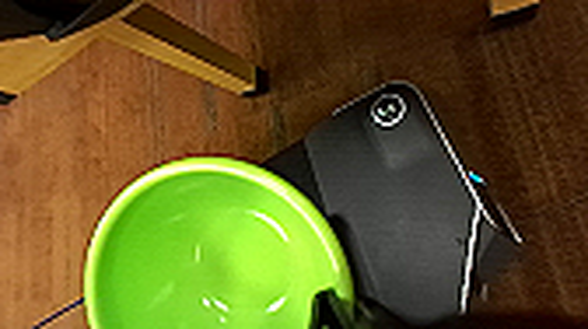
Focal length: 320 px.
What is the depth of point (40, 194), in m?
1.853
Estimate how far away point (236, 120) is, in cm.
108.0
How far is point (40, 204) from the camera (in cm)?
184.0
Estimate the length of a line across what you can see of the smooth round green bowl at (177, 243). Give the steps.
True span ≈ 11.1 cm
Edges: (92, 243), (337, 243)
Span in the image = 337 - 92 = 245 px
